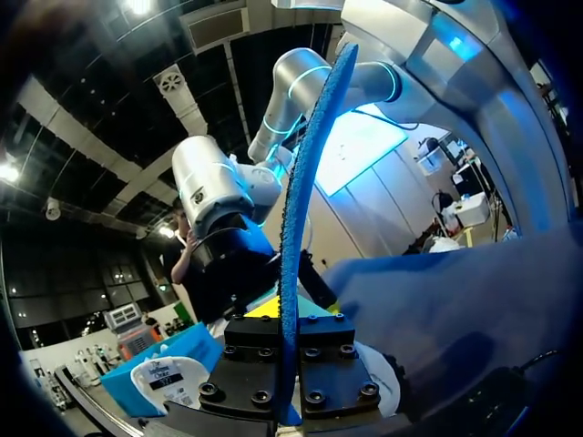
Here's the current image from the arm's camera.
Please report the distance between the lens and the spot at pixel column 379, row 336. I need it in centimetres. 23.9cm
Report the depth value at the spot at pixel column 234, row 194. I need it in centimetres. 23.7cm
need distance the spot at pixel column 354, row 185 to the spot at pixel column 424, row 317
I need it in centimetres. 218.5cm
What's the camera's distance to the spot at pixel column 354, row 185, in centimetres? 222.0cm
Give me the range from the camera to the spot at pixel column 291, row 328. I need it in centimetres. 7.5cm
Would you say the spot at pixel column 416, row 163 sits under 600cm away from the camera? yes
